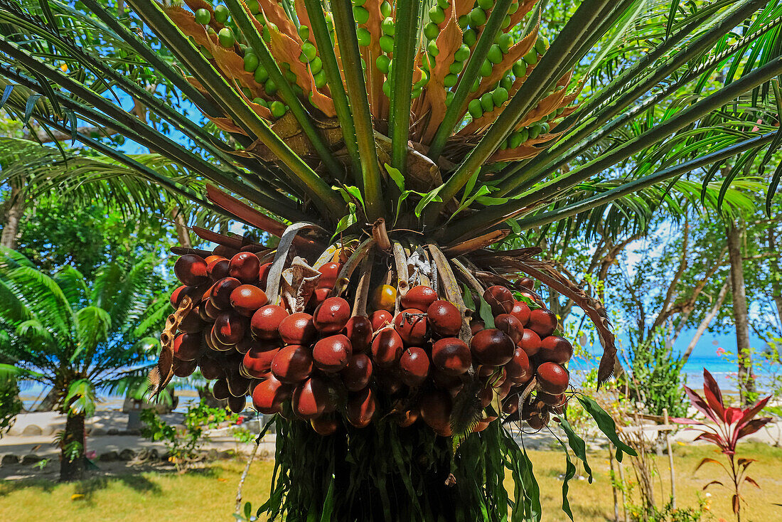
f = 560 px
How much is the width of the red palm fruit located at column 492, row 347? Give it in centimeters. around 4.4 centimeters
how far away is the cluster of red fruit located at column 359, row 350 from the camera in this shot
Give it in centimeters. around 65.6 centimeters
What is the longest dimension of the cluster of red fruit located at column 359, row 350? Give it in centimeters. around 46.5 centimeters
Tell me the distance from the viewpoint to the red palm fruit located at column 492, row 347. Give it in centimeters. around 65.5 centimeters
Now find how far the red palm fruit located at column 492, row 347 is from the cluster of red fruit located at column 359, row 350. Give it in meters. around 0.156 meters
